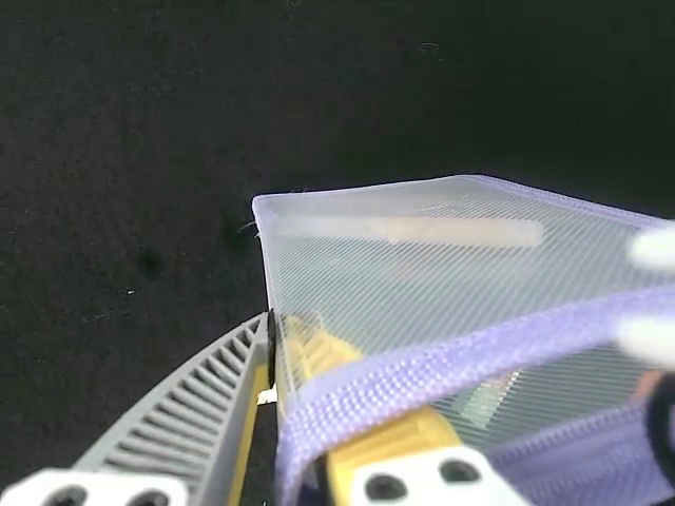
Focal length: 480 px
The depth gap between point (441, 480) and the farther point (606, 70) is 10 inches.
Point (184, 317) is at a depth of 12 inches.
In this image, the depth of point (269, 446) is roughly 11 inches.
The picture puts point (296, 141) at a depth of 13 inches.
